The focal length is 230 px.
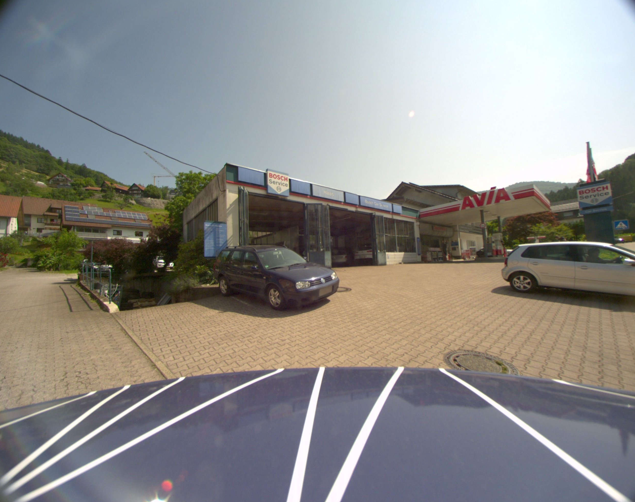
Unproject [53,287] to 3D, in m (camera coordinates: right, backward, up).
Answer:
(-14.52, -13.15, -1.99)

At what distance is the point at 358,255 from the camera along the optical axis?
1858 cm

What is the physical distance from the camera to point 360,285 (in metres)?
8.80

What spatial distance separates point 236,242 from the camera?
10.4m

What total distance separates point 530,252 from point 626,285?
188 centimetres

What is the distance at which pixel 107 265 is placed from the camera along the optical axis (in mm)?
14574

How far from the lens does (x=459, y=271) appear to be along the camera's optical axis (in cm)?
1220

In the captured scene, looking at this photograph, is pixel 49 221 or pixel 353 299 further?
pixel 49 221

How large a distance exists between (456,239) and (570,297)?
72.1ft

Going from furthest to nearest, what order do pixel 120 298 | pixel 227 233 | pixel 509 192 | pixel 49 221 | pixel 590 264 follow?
pixel 49 221
pixel 509 192
pixel 120 298
pixel 227 233
pixel 590 264

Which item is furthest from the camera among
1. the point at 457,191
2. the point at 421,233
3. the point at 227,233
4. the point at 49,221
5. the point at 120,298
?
the point at 49,221

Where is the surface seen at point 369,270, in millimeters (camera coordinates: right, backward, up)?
(3026, -13541, -1153)

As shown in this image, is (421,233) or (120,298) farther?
(421,233)

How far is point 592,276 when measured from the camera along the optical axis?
546 centimetres

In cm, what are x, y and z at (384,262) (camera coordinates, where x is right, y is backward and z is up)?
(482, -1666, -84)

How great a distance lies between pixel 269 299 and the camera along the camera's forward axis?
5391 millimetres

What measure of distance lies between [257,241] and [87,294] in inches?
417

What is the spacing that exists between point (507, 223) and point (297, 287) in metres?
52.9

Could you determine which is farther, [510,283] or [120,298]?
[120,298]

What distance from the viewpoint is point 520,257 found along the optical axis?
671 centimetres

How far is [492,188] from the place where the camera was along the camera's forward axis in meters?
16.5

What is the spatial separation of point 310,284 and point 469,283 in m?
7.16

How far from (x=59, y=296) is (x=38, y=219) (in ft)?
284
